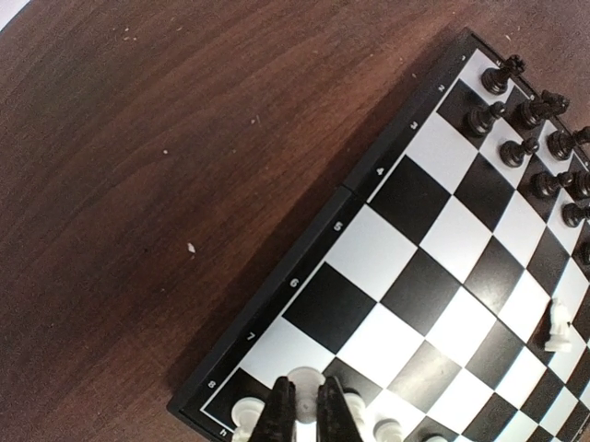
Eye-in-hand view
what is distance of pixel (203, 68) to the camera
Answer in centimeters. About 15.6 cm.
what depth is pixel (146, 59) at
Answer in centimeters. It's roughly 15.4 cm from the lens.
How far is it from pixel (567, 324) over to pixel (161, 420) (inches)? approx 9.6 in
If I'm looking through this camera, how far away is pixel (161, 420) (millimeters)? 142 mm.
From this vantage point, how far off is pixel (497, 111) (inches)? Maybe 4.9 in.
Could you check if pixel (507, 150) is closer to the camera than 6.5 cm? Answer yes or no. no
